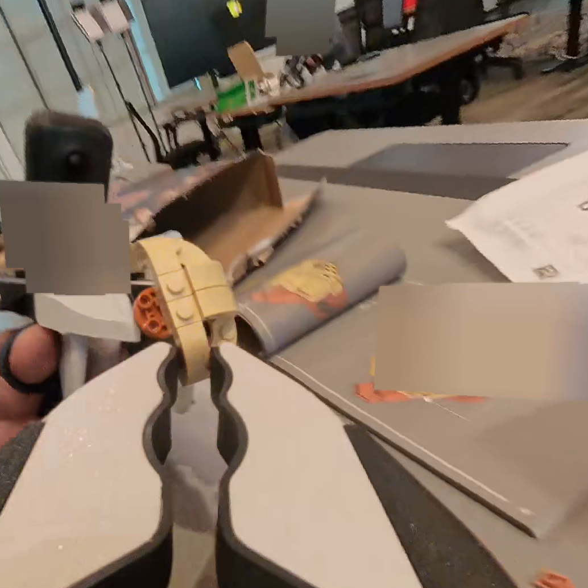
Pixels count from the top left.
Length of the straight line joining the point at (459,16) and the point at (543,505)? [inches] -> 134.2 inches.
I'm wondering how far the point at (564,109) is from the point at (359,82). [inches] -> 69.8 inches.
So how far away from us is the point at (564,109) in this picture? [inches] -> 145.4 inches.
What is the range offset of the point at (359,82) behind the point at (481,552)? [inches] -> 98.3 inches.
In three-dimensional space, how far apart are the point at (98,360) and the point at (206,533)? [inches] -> 4.0 inches.
